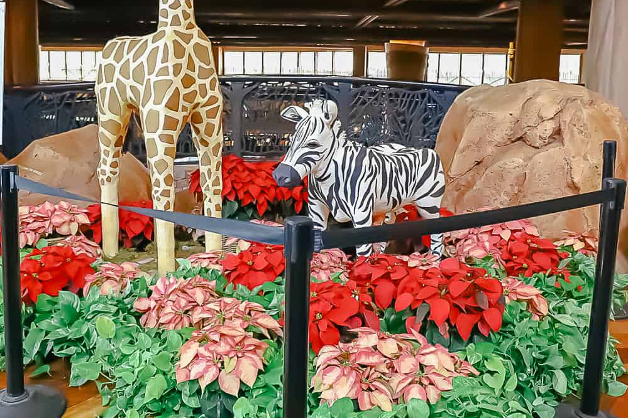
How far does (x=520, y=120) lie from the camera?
3649 millimetres

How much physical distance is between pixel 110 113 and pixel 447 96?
3.47 metres

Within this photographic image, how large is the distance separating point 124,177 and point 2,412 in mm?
2174

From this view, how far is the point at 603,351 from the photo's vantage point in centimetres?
208

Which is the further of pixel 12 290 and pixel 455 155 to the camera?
pixel 455 155

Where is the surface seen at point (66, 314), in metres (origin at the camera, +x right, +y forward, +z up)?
(-1.03, 2.43, -0.44)

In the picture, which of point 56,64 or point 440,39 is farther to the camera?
point 56,64

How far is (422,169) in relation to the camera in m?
2.95

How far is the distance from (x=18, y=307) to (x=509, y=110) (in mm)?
2953

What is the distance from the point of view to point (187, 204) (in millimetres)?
4143

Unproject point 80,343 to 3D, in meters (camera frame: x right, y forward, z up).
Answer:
(-0.96, 2.40, -0.54)

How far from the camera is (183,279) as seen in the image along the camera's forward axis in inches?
99.4

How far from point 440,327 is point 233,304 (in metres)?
0.78

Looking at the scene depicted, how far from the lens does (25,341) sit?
92.2 inches

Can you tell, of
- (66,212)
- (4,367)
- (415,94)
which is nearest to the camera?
(4,367)

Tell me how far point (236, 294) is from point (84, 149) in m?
2.12

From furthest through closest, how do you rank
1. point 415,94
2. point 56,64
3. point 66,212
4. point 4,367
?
point 56,64
point 415,94
point 66,212
point 4,367

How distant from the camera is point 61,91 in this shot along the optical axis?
16.5 ft

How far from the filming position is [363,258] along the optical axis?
2486 millimetres

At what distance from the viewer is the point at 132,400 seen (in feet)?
6.85

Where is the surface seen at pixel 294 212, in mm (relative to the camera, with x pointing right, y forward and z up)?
(-139, 4004, -15)

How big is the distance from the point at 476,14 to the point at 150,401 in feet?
28.6

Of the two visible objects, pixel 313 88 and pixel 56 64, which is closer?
pixel 313 88
